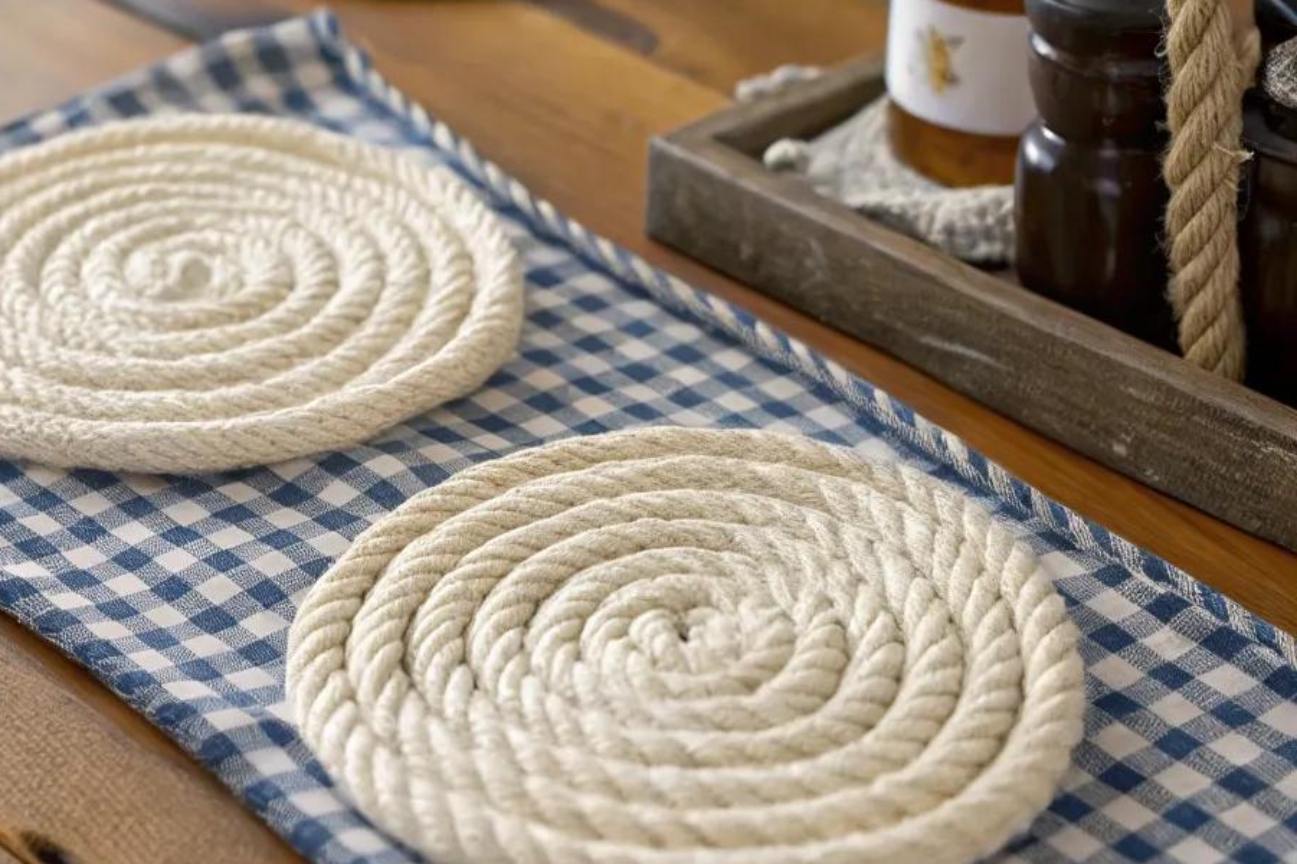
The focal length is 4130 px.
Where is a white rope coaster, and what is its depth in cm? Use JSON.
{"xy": [693, 673], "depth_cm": 78.2}
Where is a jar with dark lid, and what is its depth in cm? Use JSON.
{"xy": [1097, 136], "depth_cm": 86.2}
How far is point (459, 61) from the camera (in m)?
1.048
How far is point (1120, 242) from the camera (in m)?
0.867
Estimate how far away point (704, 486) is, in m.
0.838
